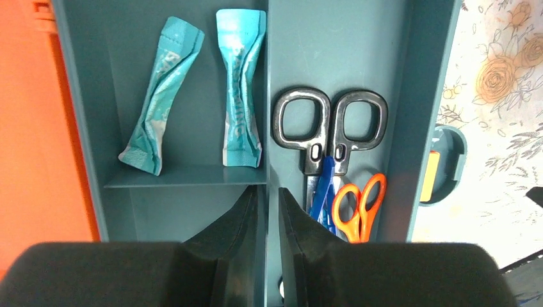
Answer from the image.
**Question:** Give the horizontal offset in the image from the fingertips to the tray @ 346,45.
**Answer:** right by 3.9 centimetres

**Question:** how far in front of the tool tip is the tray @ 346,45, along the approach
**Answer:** 4.9 centimetres

